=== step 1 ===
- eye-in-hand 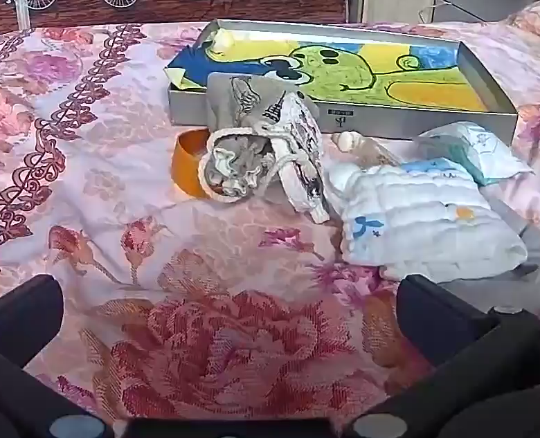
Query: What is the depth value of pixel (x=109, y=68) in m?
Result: About 0.603 m.
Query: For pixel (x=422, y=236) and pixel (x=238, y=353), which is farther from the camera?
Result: Pixel (x=422, y=236) sits farther back.
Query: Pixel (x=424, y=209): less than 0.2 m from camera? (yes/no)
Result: no
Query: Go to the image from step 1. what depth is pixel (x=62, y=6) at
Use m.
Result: Close to 1.061 m.
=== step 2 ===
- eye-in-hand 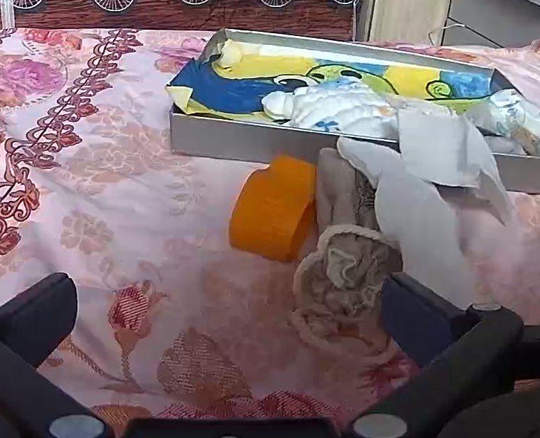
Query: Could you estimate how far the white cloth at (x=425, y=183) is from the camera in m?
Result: The white cloth at (x=425, y=183) sits about 0.335 m away.
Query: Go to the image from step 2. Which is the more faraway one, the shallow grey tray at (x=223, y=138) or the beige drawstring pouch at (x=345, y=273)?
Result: The shallow grey tray lies farther out.
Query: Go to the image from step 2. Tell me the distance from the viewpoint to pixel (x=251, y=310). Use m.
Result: The camera is 0.290 m from pixel (x=251, y=310).
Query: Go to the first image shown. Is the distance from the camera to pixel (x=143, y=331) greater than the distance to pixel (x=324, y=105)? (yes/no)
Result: no
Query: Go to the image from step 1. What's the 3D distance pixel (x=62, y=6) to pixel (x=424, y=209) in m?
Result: I get 1.035 m.
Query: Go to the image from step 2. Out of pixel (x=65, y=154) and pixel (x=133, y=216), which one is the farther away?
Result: Pixel (x=65, y=154) lies farther out.
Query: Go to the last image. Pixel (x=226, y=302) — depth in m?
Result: It's 0.292 m away.
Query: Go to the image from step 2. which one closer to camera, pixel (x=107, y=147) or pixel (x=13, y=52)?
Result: The nearer one is pixel (x=107, y=147).
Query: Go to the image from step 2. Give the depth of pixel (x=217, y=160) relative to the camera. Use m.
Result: Approximately 0.422 m.
